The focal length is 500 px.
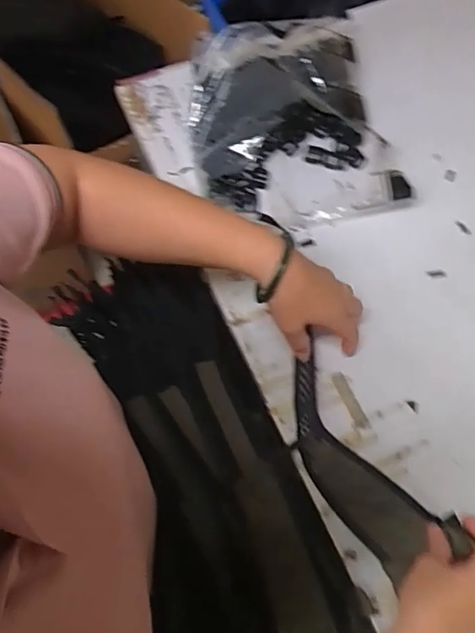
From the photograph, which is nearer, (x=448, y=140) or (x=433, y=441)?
(x=433, y=441)

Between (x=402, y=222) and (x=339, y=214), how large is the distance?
3.38 inches

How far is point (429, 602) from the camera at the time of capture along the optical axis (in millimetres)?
401

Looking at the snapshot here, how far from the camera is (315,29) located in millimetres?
739

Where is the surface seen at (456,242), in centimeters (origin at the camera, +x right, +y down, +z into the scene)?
(28.0, -9.5, 64.6)

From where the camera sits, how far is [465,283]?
61.8 cm

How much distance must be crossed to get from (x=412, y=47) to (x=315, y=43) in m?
0.155

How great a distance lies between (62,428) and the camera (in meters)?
0.330

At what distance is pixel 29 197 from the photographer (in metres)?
0.374

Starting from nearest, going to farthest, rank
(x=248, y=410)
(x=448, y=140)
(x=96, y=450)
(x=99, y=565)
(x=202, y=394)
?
(x=99, y=565)
(x=96, y=450)
(x=202, y=394)
(x=248, y=410)
(x=448, y=140)

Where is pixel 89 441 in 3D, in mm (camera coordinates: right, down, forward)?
(-105, 88, 353)

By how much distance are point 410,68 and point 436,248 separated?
12.15 inches

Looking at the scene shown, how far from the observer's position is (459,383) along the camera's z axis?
0.569m

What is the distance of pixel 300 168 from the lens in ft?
2.272

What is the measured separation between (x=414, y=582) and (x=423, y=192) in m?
0.474

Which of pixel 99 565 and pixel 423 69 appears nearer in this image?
pixel 99 565

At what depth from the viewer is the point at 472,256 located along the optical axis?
2.096 ft

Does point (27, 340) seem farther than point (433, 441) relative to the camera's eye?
No

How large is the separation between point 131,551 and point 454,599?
25.7 cm

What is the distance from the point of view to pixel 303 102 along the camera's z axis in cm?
65.3

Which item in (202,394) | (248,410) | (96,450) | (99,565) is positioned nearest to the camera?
(99,565)

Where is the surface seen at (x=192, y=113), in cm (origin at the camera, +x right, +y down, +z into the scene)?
(-6.3, -28.8, 71.6)

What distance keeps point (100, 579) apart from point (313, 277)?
0.314 metres
